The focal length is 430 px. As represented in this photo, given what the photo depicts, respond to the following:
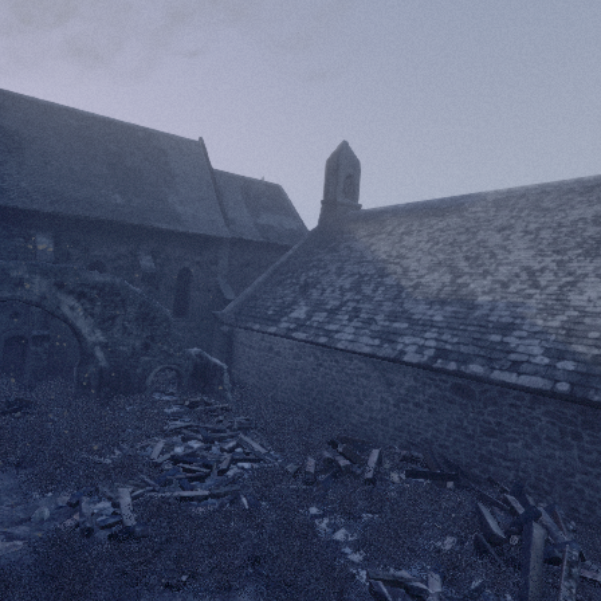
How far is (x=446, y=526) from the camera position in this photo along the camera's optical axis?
8836 millimetres

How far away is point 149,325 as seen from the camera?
1554 centimetres

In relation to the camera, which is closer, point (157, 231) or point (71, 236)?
point (71, 236)

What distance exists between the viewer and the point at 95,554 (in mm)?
6380

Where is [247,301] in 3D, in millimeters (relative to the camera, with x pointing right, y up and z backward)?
(-2700, 17, -21135)

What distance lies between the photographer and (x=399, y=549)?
7.79m

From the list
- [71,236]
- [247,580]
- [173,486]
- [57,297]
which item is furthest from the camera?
[71,236]

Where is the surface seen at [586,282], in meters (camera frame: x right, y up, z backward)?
(7.14, 0.50, -11.55)

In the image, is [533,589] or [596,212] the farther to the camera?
[596,212]

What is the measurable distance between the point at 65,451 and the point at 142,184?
49.0ft

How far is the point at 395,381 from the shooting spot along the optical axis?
42.5ft

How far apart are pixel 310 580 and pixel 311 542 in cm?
102

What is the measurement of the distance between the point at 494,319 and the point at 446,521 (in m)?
5.49

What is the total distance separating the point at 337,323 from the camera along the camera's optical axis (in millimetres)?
15623

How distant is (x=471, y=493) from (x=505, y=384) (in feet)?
8.41

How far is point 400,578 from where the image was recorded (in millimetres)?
7155

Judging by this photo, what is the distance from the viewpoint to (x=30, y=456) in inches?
386

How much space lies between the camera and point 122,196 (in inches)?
775

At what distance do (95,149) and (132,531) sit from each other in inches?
744

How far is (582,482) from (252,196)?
21793mm

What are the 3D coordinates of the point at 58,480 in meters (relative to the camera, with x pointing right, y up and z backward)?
(-5.17, -3.82, -8.90)

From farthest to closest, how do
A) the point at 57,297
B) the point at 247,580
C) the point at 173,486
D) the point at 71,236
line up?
the point at 71,236
the point at 57,297
the point at 173,486
the point at 247,580

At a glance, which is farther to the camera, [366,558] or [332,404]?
[332,404]
